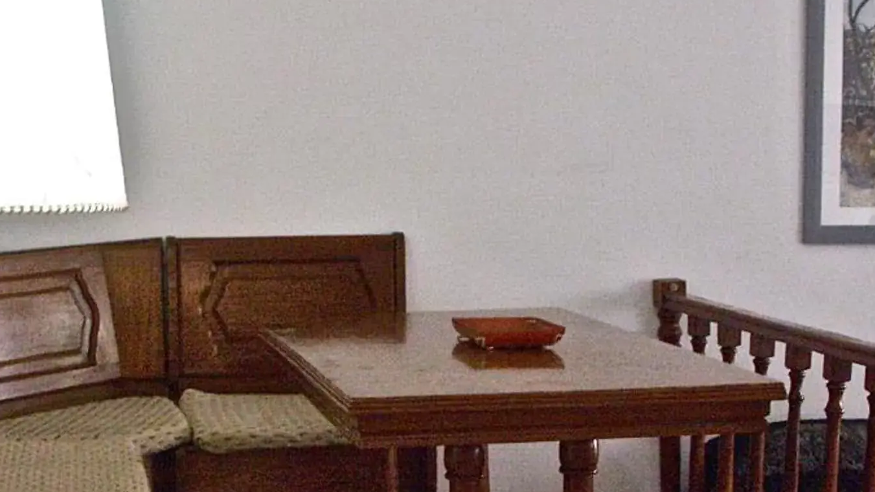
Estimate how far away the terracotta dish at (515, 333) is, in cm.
272.9
